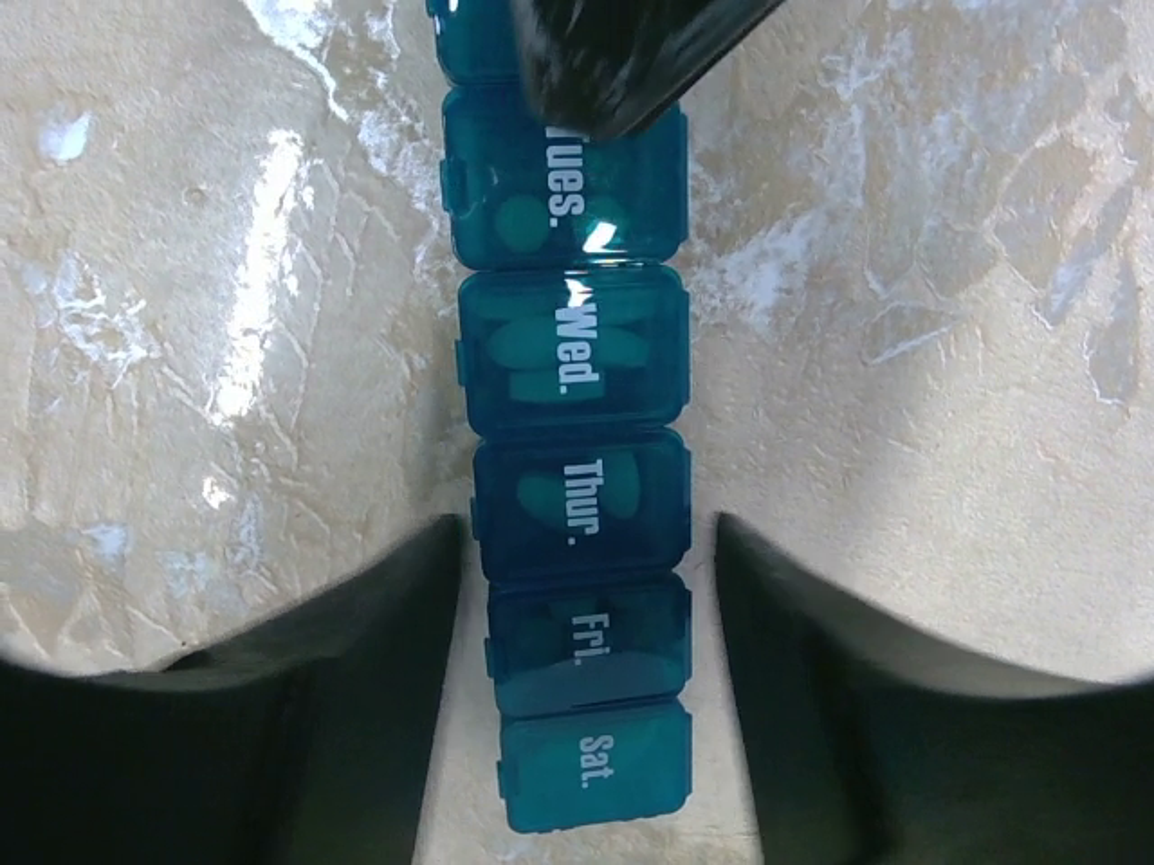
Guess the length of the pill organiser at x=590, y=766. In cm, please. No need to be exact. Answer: 4cm
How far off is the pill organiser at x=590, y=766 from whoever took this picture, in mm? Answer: 143mm
